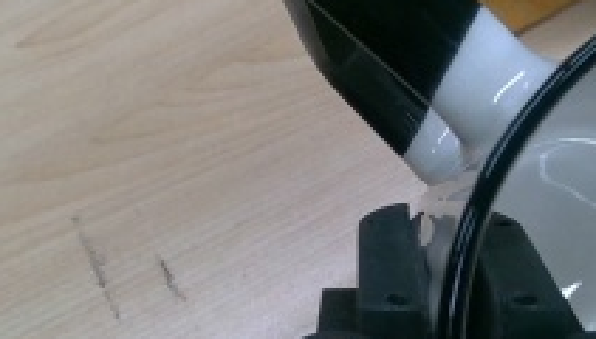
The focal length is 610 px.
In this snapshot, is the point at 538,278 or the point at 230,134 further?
the point at 230,134

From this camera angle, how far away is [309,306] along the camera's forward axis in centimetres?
20.7

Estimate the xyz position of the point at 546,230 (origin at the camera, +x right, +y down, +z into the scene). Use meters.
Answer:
(0.056, 0.013, 0.131)

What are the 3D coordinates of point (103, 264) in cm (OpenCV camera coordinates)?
(-6.8, 3.4, 22.1)

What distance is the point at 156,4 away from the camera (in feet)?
0.869

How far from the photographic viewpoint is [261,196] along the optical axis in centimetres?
22.5

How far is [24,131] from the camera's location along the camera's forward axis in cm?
24.6

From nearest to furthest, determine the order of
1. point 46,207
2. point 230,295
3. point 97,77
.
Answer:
point 230,295 < point 46,207 < point 97,77

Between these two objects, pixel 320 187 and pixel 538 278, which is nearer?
pixel 538 278

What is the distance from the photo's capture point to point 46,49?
26.1 centimetres

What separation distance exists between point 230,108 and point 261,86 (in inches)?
0.59

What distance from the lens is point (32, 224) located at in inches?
9.06

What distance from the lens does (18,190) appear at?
23.6 centimetres

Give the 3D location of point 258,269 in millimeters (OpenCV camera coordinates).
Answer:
(-13, 35, 214)

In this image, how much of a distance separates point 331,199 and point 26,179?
0.113 meters

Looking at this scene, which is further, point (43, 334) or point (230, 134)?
point (230, 134)

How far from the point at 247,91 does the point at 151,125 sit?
0.038 m

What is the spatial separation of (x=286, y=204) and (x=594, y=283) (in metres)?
0.117

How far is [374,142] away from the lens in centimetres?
22.9

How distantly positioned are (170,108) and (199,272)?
2.62 inches

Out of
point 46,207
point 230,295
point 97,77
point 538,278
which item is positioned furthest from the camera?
point 97,77

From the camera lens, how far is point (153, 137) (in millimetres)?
240
